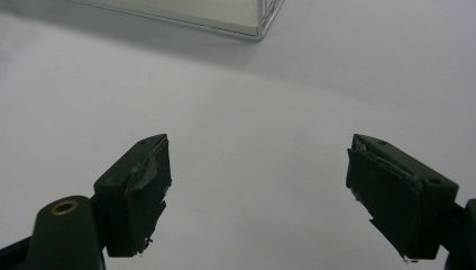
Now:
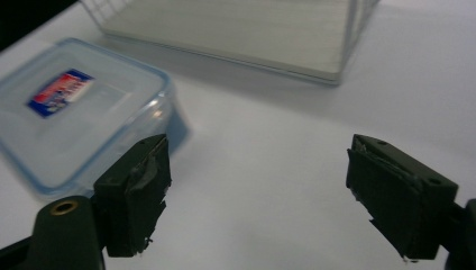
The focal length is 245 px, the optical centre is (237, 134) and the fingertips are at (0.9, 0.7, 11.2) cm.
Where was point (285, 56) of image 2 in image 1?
[208, 11]
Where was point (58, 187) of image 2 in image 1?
out of view
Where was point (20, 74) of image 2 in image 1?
out of view
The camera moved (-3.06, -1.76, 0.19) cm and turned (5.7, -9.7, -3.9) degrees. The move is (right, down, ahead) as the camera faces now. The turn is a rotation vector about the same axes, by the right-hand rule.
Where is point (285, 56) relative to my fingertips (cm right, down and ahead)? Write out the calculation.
In image 1: (208, 11)
Lens distortion: small
Without the rotation = (208, 11) rotated by (-5.7, 9.7, 3.9) degrees = (257, 40)
Parallax in x = 257 − 285 = -28 px
Pixels from centre = 257 − 237 = 20 px
Depth = (focal length × move right − pixels from centre × move ahead) ÷ parallax = (245 × (-3.06) − 20 × 0.19) ÷ (-28) = (-749.7 − 3.8) ÷ (-28) = -753.5 ÷ (-28) = 26.9 cm
Right of the camera = (x − centre x) × depth ÷ focal length = (285 − 237) × 26.9 ÷ 245 = 5.3 cm
Down from the camera = (y − centre y) × depth ÷ focal length = (56 − 134) × 26.9 ÷ 245 = -8.6 cm
Offset = (right, down, depth) − fingertips = (5.3, -8.6, 26.9) − (0.9, 0.7, 11.2) = (4.4, -9.3, 15.7) cm
Between the fingers? no
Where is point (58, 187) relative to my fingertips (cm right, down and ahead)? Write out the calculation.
In image 1: out of view, so can't triangulate
Depth by eye ≈ 15.3 cm
Right of the camera = (x − centre x) × depth ÷ focal length = (58 − 237) × 15.3 ÷ 245 = -11.2 cm
Down from the camera = (y − centre y) × depth ÷ focal length = (187 − 134) × 15.3 ÷ 245 = 3.3 cm
Offset = (right, down, depth) − fingertips = (-11.2, 3.3, 15.3) − (0.9, 0.7, 11.2) = (-12.1, 2.6, 4.1) cm
Between the fingers? no
